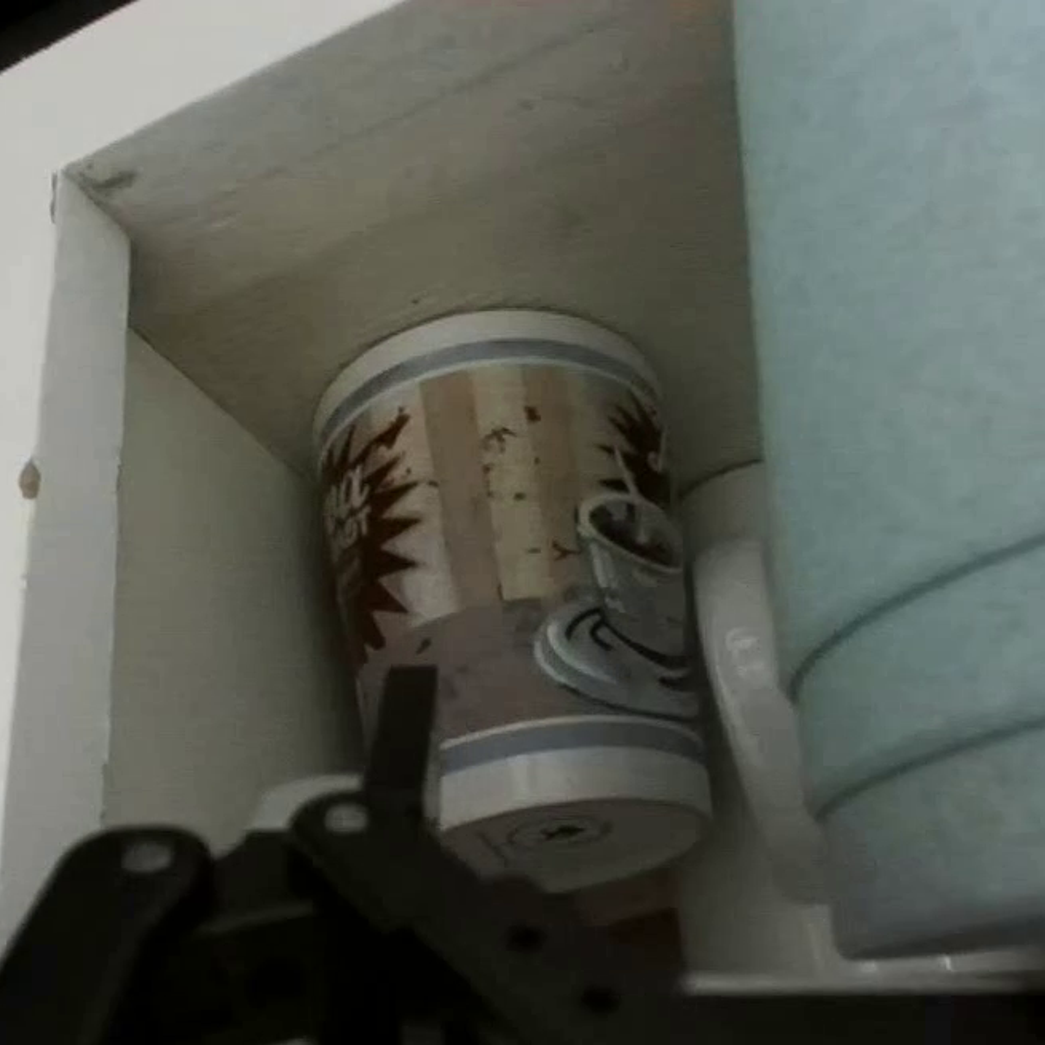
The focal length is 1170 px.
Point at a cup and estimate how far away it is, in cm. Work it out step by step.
Position in the image: (487, 420)
Endpoints: (345, 628), (683, 575)
Size in pixels = sqrt((683 - 345)^2 + (628 - 575)^2) = 342 px
Physical size: about 7.5 cm
Distance = focal length * physical size / size in pixels = 1170 * 7.5 / 342 = 25.7 cm
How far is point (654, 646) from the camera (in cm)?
24.4
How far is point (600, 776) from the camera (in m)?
0.23
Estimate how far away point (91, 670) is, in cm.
18.4
